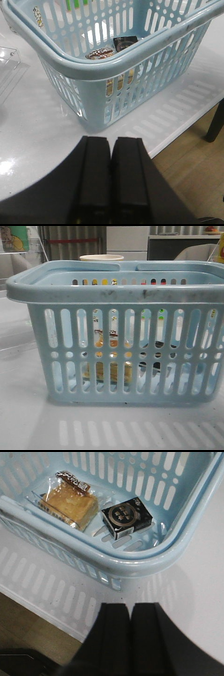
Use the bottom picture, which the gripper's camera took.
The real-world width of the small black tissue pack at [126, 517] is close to 8 cm.
